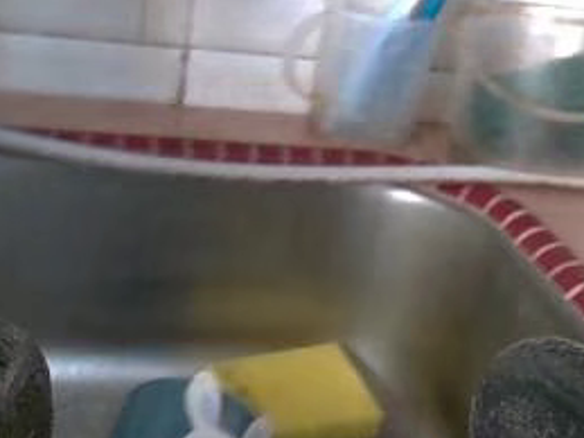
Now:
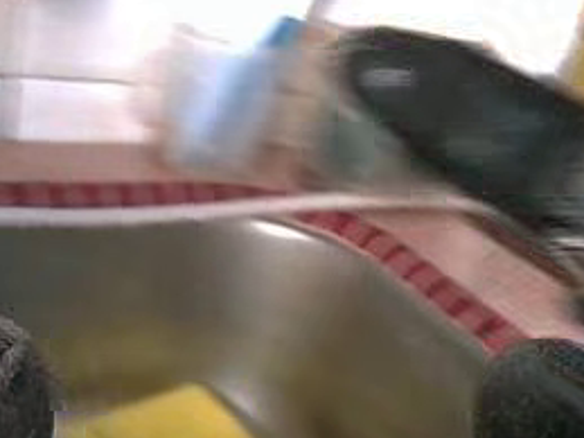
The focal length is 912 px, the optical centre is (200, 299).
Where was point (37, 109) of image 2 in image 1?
[204, 77]
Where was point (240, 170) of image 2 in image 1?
[388, 141]
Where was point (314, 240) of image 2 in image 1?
[445, 209]
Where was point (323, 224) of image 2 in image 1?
[464, 196]
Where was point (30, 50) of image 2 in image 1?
[200, 23]
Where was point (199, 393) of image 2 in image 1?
[332, 351]
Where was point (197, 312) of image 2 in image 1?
[333, 272]
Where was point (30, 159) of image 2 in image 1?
[192, 120]
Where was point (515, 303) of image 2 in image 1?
out of view
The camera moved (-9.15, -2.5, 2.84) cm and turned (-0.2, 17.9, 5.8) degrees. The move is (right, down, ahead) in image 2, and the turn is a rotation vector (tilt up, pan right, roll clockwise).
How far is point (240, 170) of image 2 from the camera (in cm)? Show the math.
Same point in image 1: (388, 141)
Lens distortion: small
Without the rotation = (388, 141) rotated by (0.2, -17.9, -5.8) degrees = (84, 136)
Disparity in x = 84 - 240 = -156 px
Pixels from centre = 84 - 200 = -116 px
Depth = (focal length * move right - pixels from centre * move ahead) / disparity = (912 * (-9.15) - (-116) * 2.84) / (-156) = (-8344.8 - (-329.44)) / (-156) = -8015.36 / (-156) = 51.4 cm
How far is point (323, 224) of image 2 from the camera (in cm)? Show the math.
Same point in image 1: (464, 196)
Lens distortion: small
Without the rotation = (464, 196) rotated by (0.2, -17.9, -5.8) degrees = (161, 186)
Disparity in x = 161 - 323 = -162 px
Pixels from centre = 161 - 200 = -39 px
Depth = (focal length * move right - pixels from centre * move ahead) / disparity = (912 * (-9.15) - (-39) * 2.84) / (-162) = (-8344.8 - (-110.76)) / (-162) = -8234.04 / (-162) = 50.8 cm
